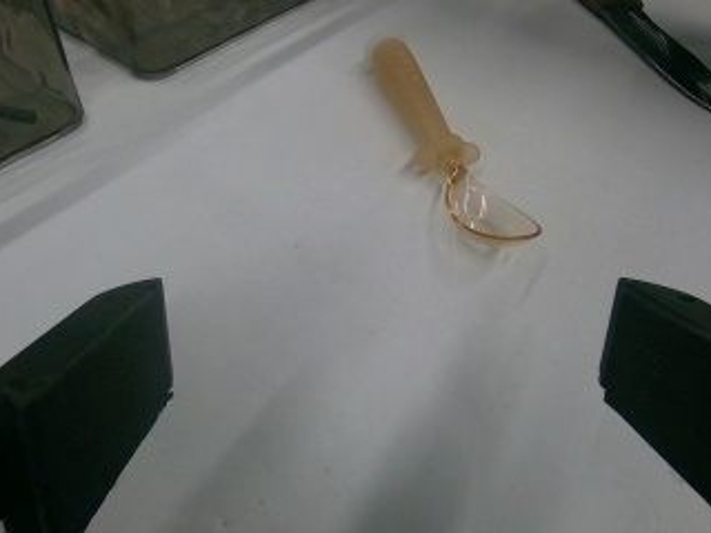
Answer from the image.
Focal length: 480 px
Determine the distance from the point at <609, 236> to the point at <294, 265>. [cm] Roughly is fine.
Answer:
12
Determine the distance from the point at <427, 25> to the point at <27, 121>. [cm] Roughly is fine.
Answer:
21
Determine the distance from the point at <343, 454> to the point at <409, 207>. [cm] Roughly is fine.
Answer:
9
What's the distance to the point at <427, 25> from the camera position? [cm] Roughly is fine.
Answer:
27
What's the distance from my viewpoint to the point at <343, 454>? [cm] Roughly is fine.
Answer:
13
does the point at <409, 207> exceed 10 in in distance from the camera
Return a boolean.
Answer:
False
